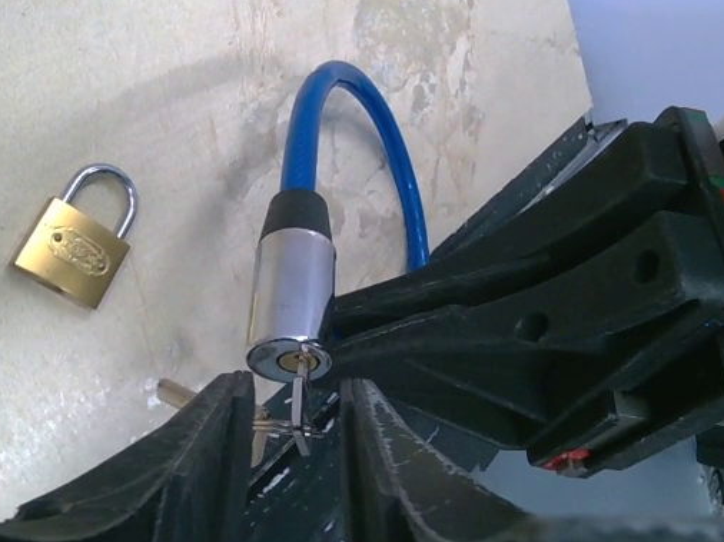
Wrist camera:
### For my lab report, what is the width of the small brass padlock? (in centimeters)
Roughly 3.6 cm

### Say the depth of the small brass padlock. (in centimeters)
Roughly 24.0 cm

